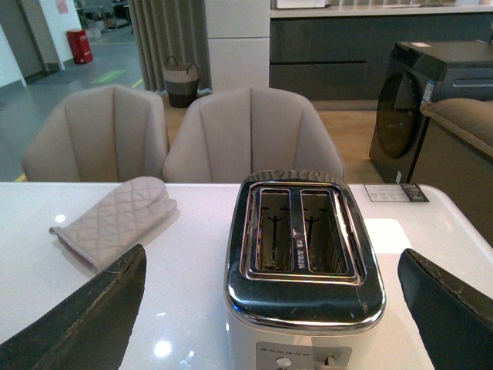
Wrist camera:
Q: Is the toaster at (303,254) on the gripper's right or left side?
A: Right.
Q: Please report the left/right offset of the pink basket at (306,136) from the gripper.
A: No pink basket in view.
